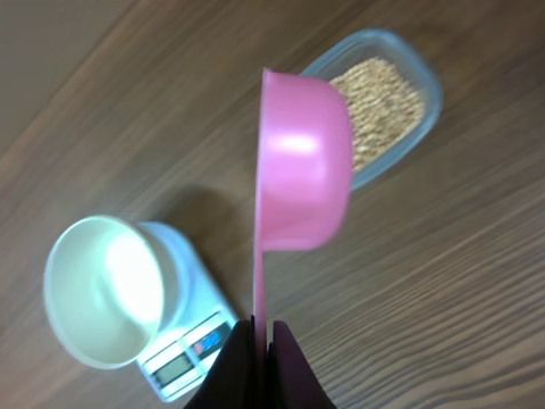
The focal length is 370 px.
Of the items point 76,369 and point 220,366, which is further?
point 76,369

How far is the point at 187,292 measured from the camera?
1.415ft

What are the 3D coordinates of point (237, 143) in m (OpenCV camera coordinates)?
(-0.044, -0.076, 0.459)

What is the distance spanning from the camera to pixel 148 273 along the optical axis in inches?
18.08

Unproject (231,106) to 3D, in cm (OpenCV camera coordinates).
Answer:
(-5.3, -12.4, 46.3)

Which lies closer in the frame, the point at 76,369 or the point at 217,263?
the point at 217,263

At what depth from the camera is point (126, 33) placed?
1.710 ft

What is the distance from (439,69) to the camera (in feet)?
1.256

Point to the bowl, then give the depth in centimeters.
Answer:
(107,289), 47.0 centimeters

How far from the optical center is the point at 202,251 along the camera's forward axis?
47.3 cm

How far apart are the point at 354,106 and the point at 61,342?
545mm

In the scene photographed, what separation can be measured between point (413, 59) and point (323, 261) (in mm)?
225

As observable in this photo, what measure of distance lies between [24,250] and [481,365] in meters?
0.655

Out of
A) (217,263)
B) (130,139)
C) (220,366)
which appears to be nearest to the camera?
(220,366)

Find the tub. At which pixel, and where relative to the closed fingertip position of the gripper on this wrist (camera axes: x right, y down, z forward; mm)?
(416, 120), offset (138, -114, 256)

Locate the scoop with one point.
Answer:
(299, 159)

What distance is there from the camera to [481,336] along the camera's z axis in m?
0.367

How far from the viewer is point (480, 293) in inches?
14.49

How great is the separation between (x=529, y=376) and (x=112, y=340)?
0.444m

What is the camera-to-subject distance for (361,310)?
0.406m
